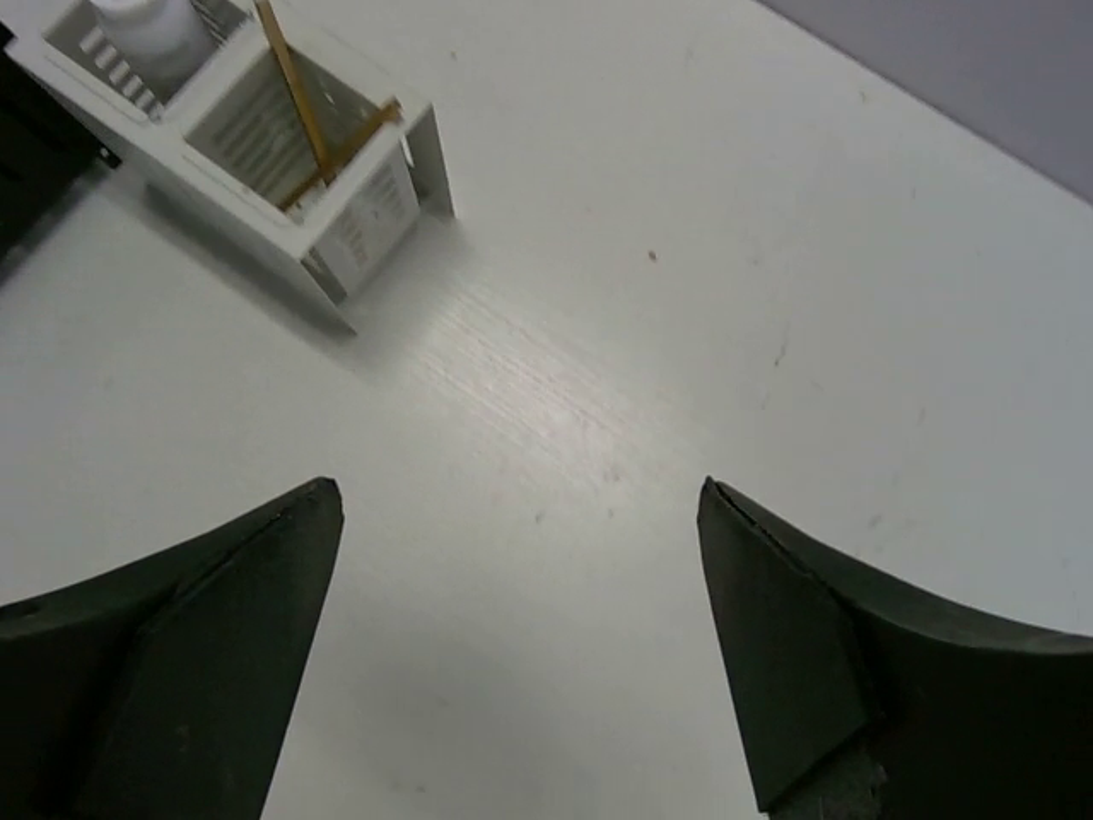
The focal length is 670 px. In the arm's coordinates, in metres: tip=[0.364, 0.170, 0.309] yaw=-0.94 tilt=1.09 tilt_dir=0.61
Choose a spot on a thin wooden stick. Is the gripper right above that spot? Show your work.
Thin wooden stick: pixel (270, 26)
Spot straight below the gripper: (519, 533)
Gap right in the picture ≈ -0.129 m
Gap up in the picture ≈ 0.248 m
Picture right, in the arm's axes = (cos(yaw), sin(yaw)) = (cos(-0.94), sin(-0.94)) = (0.590, -0.808)
Picture up, in the arm's axes = (-sin(yaw), cos(yaw)) = (0.808, 0.590)
Move = gap right · picture right + gap up · picture up = -0.129 · (0.590, -0.808) + 0.248 · (0.808, 0.590) = (0.124, 0.251) m
Target = tip + move = (0.364, 0.170) + (0.124, 0.251) = (0.488, 0.421) m
Distance to move = √(0.124² + 0.251²) = 0.280 m
Lined up (within 0.02 m)? 0.280 ≥ 0.02, so no
